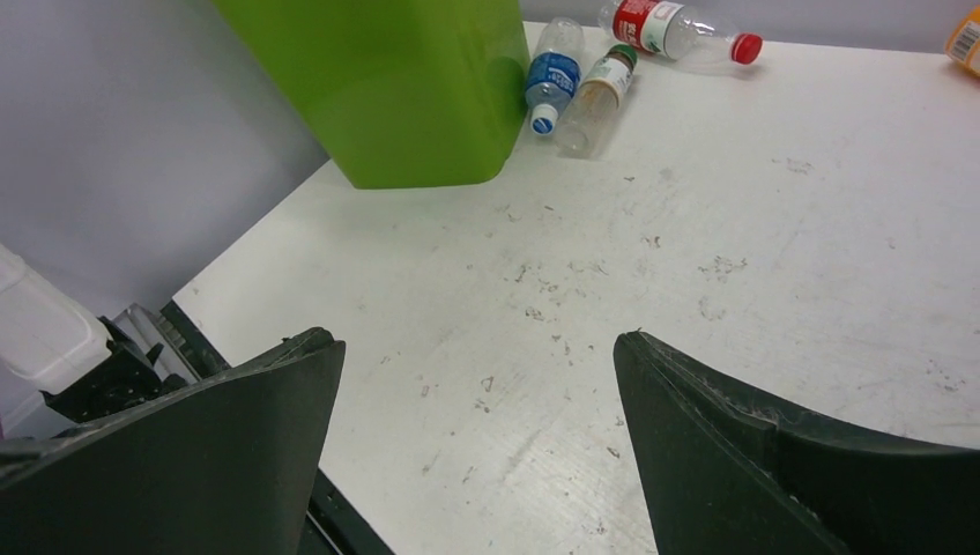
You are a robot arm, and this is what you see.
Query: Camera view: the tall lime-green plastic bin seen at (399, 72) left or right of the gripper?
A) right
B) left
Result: B)
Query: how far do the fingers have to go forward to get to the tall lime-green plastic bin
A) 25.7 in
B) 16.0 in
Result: B)
